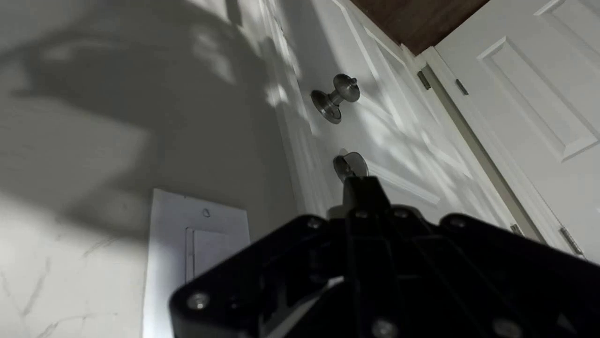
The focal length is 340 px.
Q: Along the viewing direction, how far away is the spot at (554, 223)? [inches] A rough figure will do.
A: 42
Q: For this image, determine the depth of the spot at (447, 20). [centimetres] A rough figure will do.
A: 145
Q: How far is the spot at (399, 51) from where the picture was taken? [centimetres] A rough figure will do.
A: 140
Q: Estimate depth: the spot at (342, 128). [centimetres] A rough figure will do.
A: 54
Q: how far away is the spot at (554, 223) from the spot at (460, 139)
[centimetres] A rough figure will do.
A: 39
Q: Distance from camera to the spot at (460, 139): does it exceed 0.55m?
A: Yes
